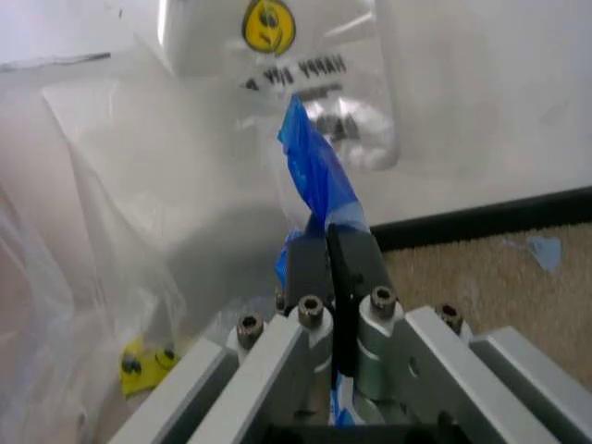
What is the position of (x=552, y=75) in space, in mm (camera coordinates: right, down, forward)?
(333, -142, 380)

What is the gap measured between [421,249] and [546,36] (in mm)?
295

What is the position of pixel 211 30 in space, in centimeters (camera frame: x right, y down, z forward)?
(-11.1, -19.9, 40.9)

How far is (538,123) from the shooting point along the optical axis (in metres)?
0.413

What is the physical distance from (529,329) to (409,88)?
1.001 ft

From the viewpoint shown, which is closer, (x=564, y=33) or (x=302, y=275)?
(x=302, y=275)

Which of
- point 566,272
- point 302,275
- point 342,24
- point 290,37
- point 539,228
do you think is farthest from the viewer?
point 539,228

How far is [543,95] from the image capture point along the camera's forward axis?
39.5cm

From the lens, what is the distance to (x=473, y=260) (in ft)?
1.665

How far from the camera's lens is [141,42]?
0.481 metres

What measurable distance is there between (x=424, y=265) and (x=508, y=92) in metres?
0.241

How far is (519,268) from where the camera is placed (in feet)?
1.537

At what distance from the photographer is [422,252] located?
55.5 centimetres

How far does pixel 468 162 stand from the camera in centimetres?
46.5

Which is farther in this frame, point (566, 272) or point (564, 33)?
point (566, 272)

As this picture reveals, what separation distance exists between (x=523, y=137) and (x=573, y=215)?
142 mm

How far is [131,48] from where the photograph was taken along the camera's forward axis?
49.2 centimetres

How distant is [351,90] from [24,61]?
59.6cm

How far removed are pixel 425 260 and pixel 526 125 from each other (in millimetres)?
218

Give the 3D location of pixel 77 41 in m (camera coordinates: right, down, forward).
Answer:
(-0.366, -0.232, 0.506)

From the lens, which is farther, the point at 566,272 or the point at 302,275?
the point at 566,272

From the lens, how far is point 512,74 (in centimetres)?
39.0

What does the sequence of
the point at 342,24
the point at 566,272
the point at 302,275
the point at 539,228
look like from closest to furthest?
the point at 302,275 → the point at 342,24 → the point at 566,272 → the point at 539,228
